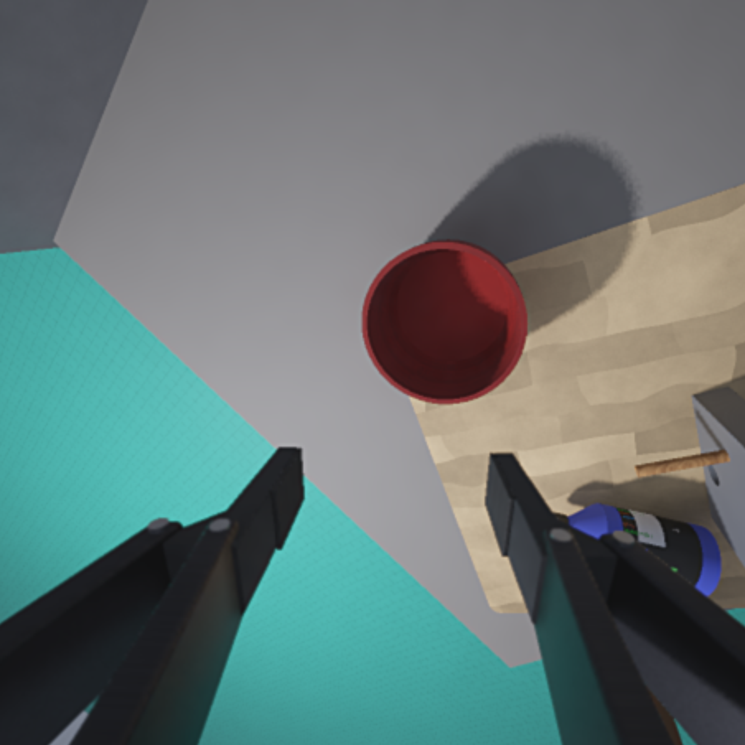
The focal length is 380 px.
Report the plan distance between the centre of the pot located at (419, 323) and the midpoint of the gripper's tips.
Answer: About 0.7 cm.
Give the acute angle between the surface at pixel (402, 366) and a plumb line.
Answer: About 5 degrees.
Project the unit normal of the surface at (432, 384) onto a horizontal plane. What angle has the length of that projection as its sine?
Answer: About 87 degrees.
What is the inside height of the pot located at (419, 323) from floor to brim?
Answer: About 6.8 cm.
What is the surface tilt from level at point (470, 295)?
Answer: About 0 degrees.
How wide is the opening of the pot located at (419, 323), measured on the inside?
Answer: About 11.7 cm.
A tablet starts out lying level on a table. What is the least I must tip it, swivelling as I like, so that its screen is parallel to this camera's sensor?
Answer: About 29 degrees.
